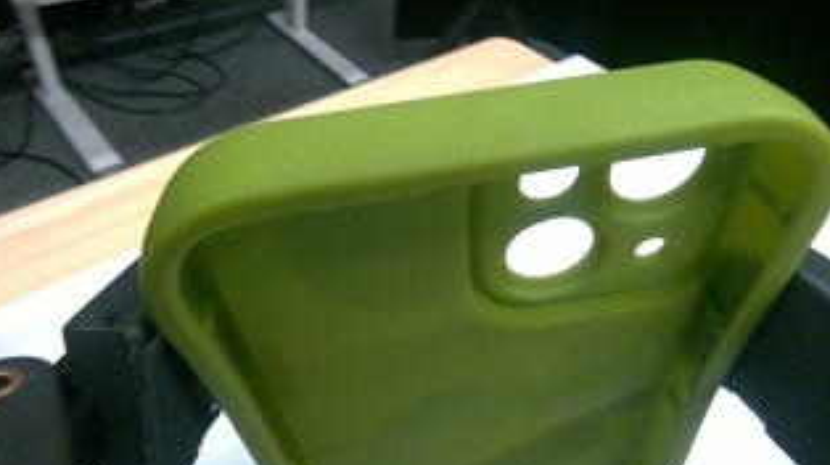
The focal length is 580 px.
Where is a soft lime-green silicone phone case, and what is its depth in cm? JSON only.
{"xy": [450, 389], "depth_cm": 9.2}
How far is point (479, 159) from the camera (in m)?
0.057
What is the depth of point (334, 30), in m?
1.935
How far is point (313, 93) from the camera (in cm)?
166.7
